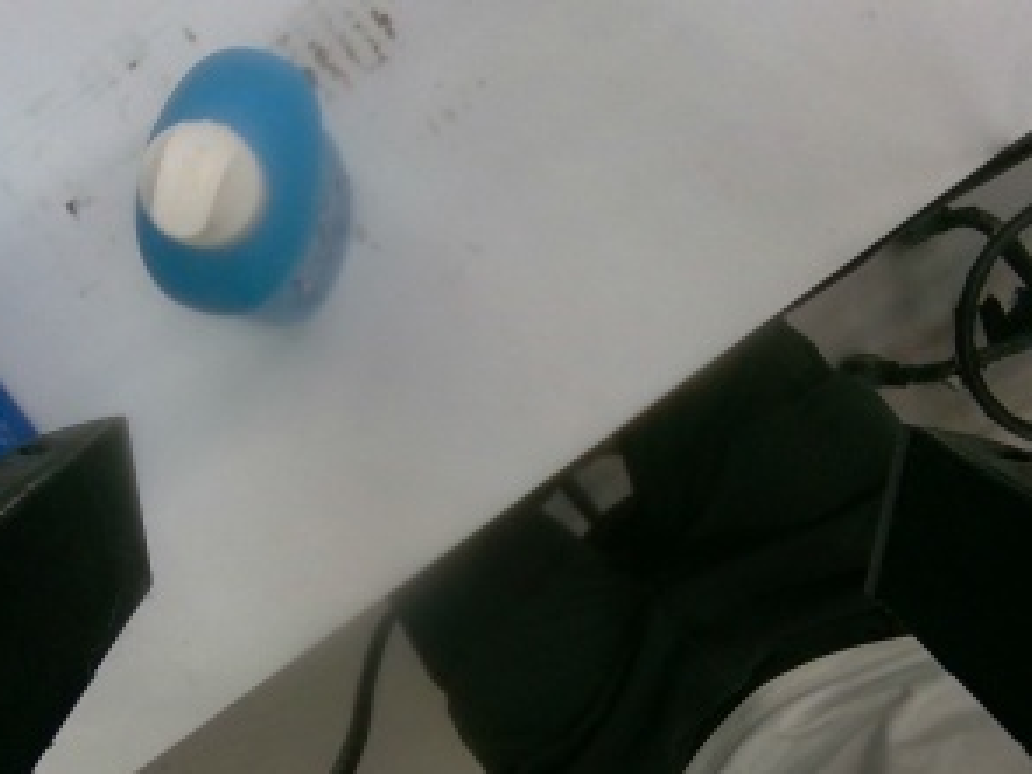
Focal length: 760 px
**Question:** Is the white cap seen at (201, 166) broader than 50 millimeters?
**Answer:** No

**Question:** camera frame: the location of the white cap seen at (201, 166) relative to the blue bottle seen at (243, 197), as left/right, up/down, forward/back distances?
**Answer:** Left 9 millimeters / up 6 millimeters / back 6 millimeters

